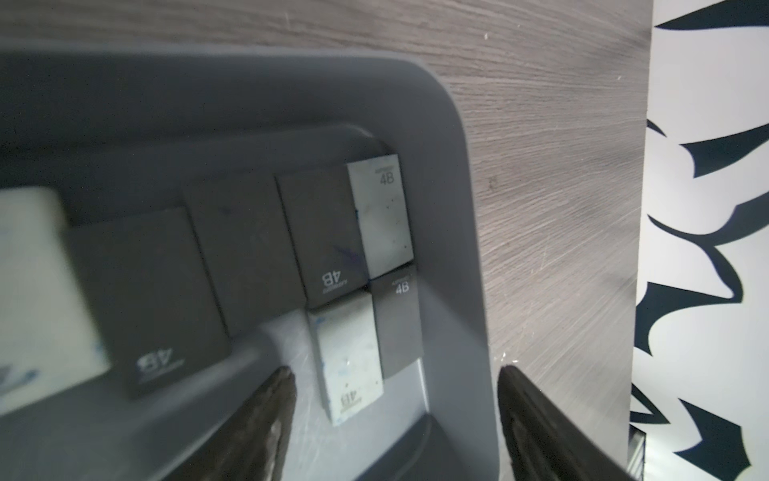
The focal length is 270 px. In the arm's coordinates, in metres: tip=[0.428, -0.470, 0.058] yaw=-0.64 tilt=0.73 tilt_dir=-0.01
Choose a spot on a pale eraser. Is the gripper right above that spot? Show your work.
Pale eraser: at (349, 366)
Going straight down, the gripper lands at: (368, 363)
Offset right in the picture ≈ -0.008 m
Offset up in the picture ≈ 0.001 m
Picture right, in the arm's axes = (cos(yaw), sin(yaw)) = (cos(-0.64), sin(-0.64)) = (0.802, -0.597)
Picture up, in the arm's axes = (-sin(yaw), cos(yaw)) = (0.597, 0.802)
Move = offset right × picture right + offset up × picture up = -0.008 × (0.802, -0.597) + 0.001 × (0.597, 0.802) = (-0.006, 0.006) m
Goal = tip + move = (0.428, -0.470) + (-0.006, 0.006) = (0.422, -0.464) m
Distance to move = √((-0.006)² + 0.006²) = 0.008 m
Lined up (within 0.02 m)? 0.008 < 0.02, so yes
